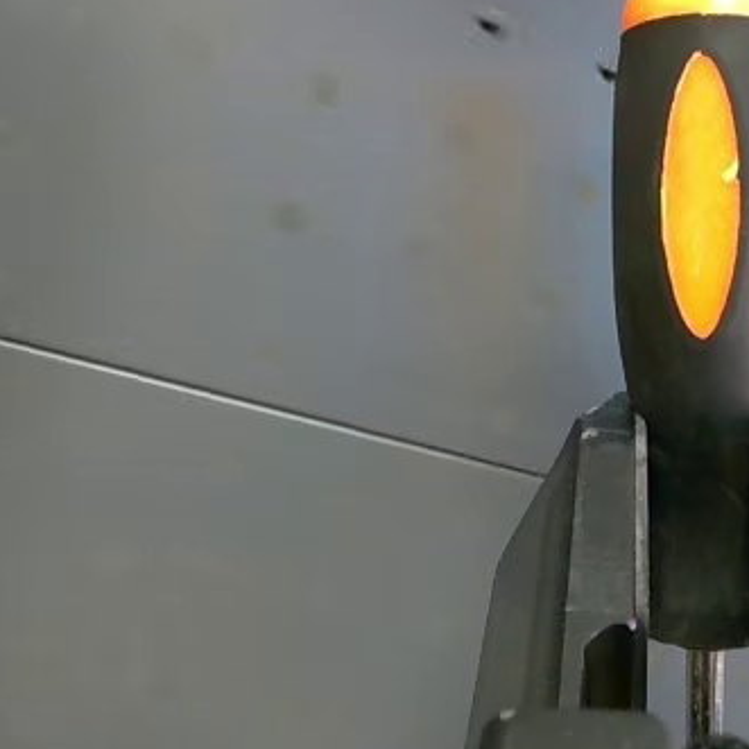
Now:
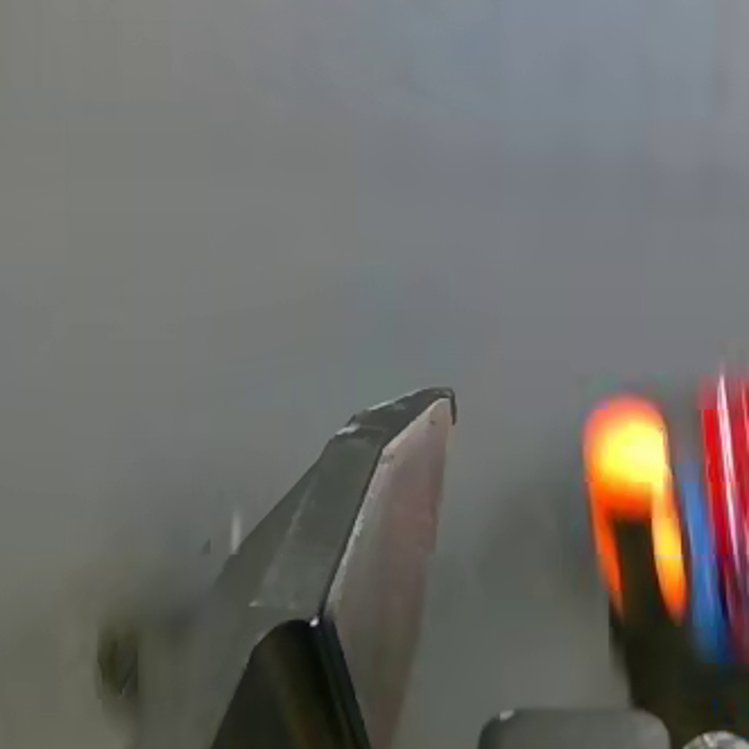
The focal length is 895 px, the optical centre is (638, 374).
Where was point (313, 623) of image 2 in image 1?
on the gripper
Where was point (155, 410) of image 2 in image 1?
out of view
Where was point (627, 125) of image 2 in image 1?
hidden
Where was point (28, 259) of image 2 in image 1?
out of view
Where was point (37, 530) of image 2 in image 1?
out of view
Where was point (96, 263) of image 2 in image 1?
out of view
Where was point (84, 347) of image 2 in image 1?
out of view
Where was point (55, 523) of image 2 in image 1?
out of view
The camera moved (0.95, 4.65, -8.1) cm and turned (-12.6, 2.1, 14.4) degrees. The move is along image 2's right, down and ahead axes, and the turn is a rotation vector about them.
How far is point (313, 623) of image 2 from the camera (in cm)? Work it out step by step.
In image 1: it moves with the camera, so can't triangulate
Depth ≈ 7.7 cm
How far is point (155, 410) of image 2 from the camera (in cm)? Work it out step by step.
In image 1: out of view, so can't triangulate
Depth ≈ 25.8 cm
